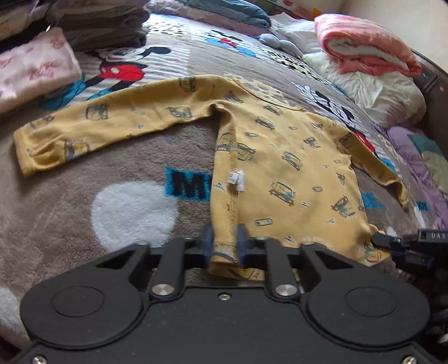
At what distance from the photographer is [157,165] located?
0.627 ft

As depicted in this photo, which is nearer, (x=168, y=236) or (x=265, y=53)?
(x=168, y=236)

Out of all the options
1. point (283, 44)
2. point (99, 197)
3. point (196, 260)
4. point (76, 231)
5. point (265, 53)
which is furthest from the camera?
point (283, 44)

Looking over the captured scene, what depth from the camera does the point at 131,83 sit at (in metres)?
0.268

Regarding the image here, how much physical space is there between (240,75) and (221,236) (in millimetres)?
401

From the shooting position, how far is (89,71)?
263mm

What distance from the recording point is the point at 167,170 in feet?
0.631

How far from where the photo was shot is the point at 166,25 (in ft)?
2.125

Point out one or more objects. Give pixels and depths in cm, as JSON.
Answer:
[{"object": "fuzzy blanket", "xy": [134, 212], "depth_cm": 15.5}, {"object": "yellow shirt", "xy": [279, 156], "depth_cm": 26.1}]

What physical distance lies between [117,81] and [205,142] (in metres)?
0.176

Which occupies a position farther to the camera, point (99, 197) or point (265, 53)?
point (265, 53)

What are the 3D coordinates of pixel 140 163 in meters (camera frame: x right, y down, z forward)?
(-0.080, -0.015, 0.186)

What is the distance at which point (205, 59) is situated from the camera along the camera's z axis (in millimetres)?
433

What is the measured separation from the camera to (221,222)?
6.33 inches

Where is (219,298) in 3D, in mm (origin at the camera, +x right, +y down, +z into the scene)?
(-2, 37, 57)

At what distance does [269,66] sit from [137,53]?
0.400m

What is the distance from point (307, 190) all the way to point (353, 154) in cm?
18.4

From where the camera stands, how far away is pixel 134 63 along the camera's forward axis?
31.9 centimetres
